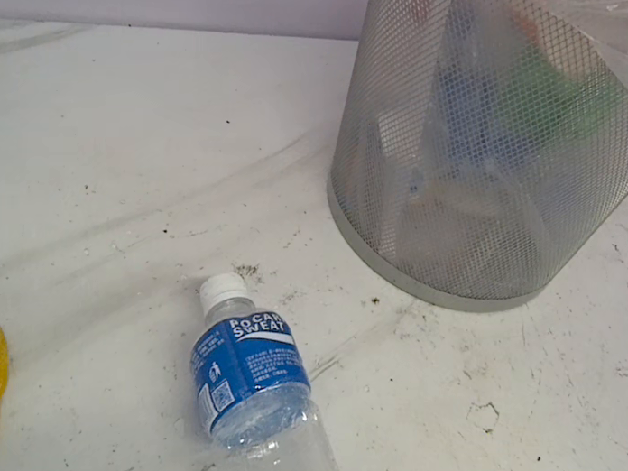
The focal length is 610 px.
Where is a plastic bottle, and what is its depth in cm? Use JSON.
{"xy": [268, 427], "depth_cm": 32.3}
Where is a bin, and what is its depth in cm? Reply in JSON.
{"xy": [408, 97], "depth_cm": 38.8}
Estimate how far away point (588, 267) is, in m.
0.54
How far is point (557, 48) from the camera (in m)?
0.31
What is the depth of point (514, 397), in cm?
43.5
